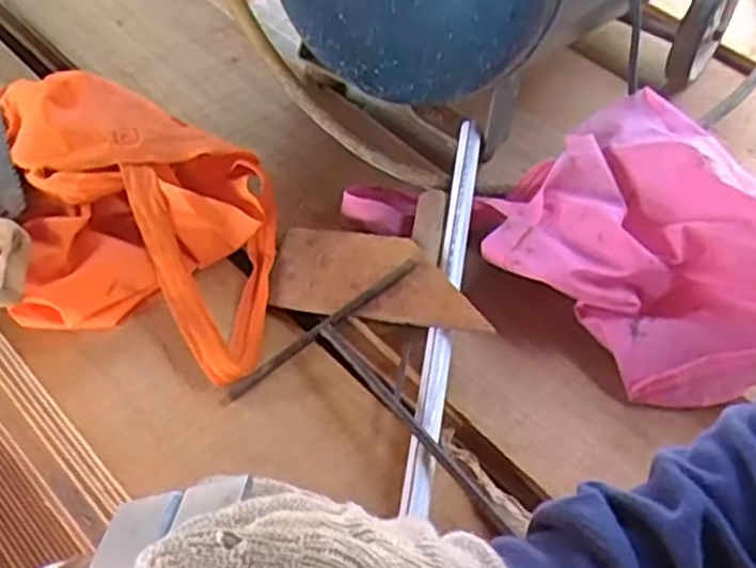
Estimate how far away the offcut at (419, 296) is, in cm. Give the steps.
Edges: (268, 300), (494, 330)
Real size ≈ 19.0 cm
Apparent size = √((494 - 268)² + (330 - 300)²) = 228 px
Focal length ≈ 790 px
Distance from the camera = focal length × real size / apparent size = 790 × 19.0 / 228 = 65.8 cm
